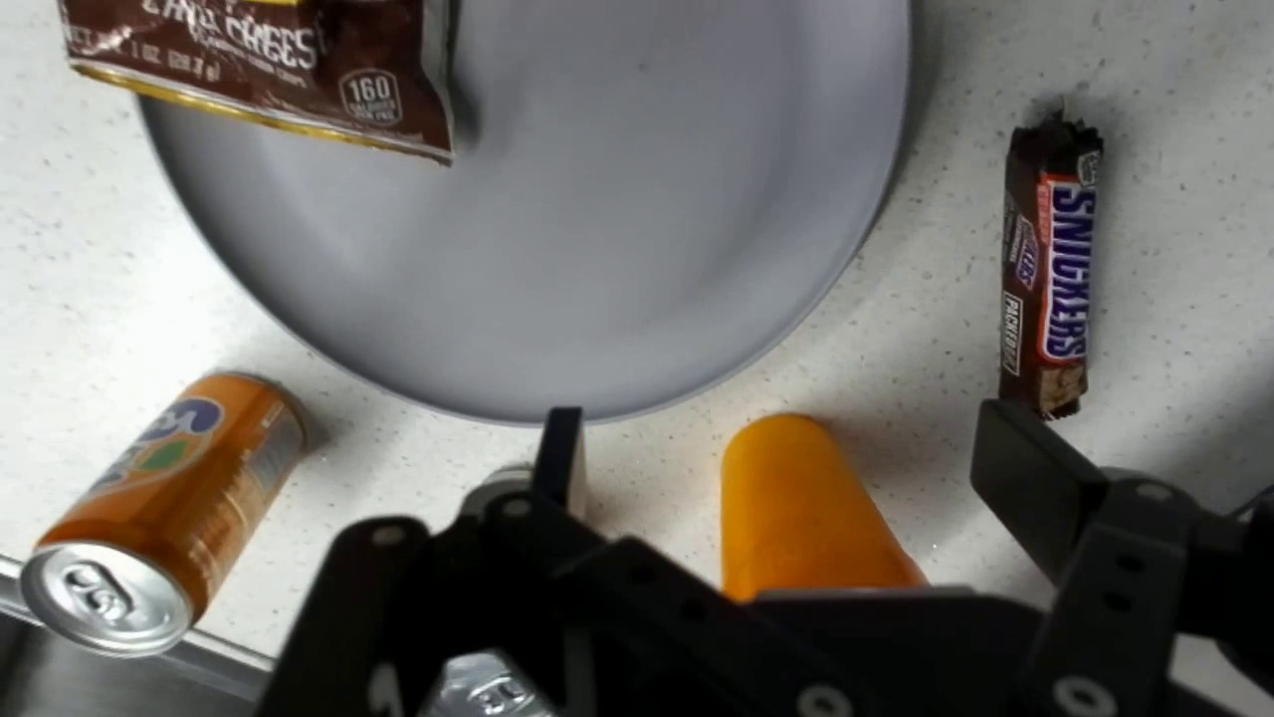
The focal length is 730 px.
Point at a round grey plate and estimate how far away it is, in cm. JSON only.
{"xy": [581, 270], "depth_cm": 29.5}
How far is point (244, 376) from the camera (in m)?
0.319
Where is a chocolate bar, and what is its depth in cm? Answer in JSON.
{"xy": [1055, 147], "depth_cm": 25.2}
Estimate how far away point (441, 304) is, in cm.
30.2
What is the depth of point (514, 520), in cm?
10.8
